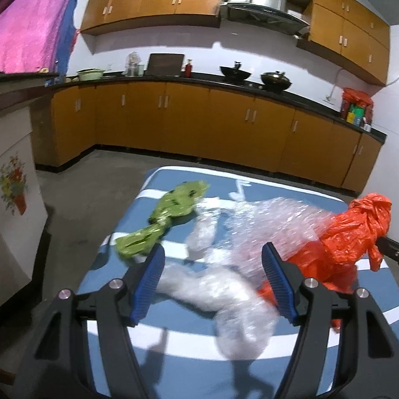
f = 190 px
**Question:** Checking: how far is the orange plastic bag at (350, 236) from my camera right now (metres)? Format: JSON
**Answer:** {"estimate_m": 0.153}

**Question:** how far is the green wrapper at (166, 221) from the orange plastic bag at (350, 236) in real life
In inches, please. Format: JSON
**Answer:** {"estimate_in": 9.8}

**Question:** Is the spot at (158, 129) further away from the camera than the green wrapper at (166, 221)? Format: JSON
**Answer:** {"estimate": true}

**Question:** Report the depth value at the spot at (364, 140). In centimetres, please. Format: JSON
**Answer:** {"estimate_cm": 129.1}

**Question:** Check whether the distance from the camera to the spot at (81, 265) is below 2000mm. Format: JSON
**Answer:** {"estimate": true}

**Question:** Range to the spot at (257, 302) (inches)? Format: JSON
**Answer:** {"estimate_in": 6.6}

